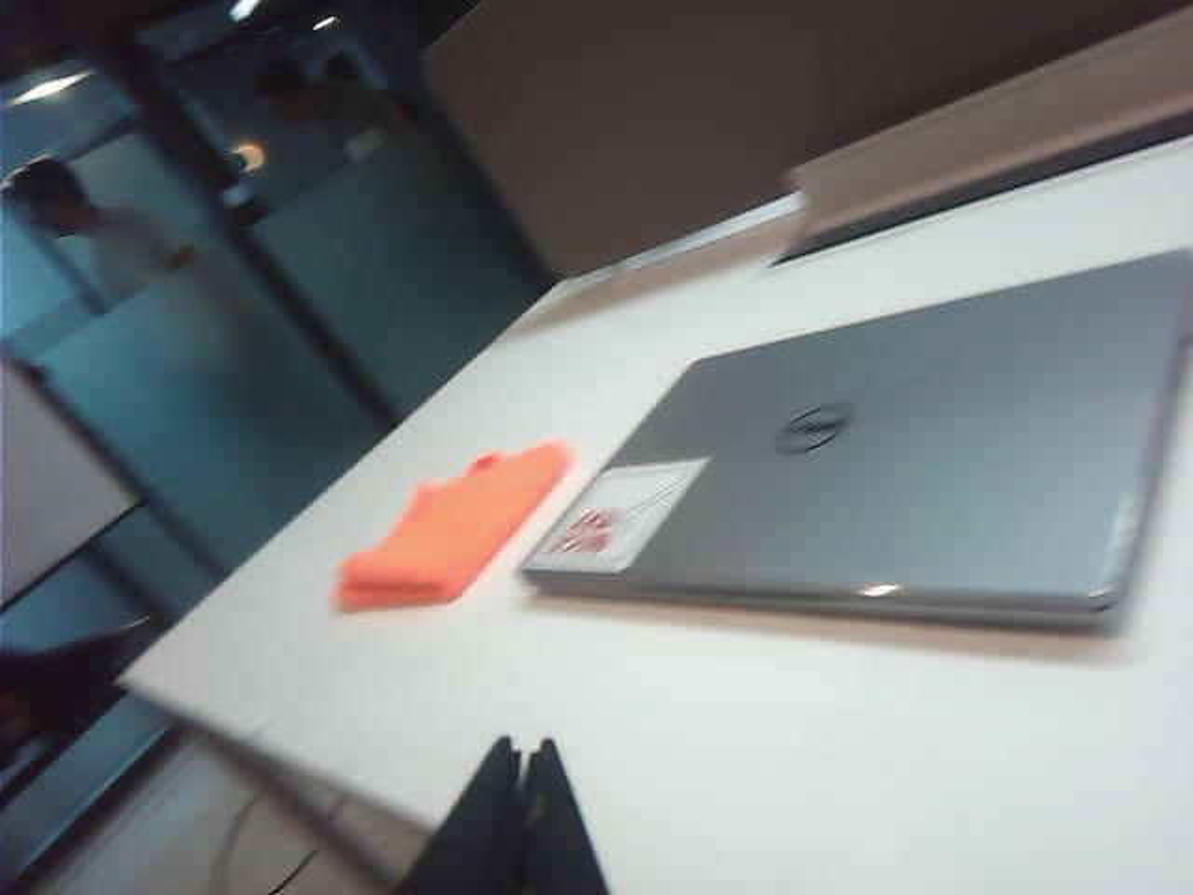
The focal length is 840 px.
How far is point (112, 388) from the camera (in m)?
2.731
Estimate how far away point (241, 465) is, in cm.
295.2
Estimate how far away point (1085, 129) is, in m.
0.641
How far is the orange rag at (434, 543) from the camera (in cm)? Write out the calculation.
Actual span ≈ 16.7 cm
Edge pixels: (374, 606), (526, 450)
Span in pixels = √((526 - 374)² + (606 - 450)²) = 218 px
Depth = focal length · actual span / span in pixels = 840 · 16.7 / 218 = 64.3 cm
